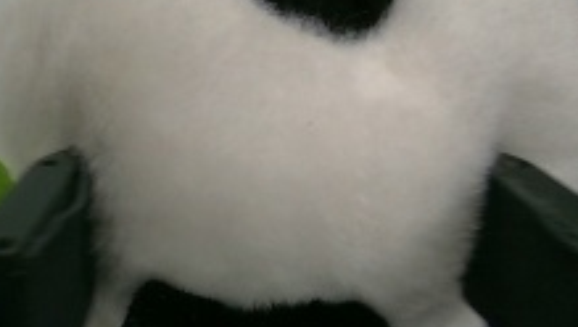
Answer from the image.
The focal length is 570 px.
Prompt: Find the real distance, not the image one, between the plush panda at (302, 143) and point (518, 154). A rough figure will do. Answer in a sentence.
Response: The estimated distance from point (518, 154) to the plush panda at (302, 143) is 4 cm.

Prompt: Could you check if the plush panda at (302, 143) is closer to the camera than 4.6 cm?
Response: No.

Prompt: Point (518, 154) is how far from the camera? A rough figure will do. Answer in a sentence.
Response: Point (518, 154) appears at a camera distance of 11 cm.

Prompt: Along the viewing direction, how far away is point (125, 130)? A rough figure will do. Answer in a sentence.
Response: Point (125, 130) has a depth from the camera of 9 cm.

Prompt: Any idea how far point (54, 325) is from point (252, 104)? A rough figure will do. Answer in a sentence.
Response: The straight-line distance between point (54, 325) and point (252, 104) is 4 cm.

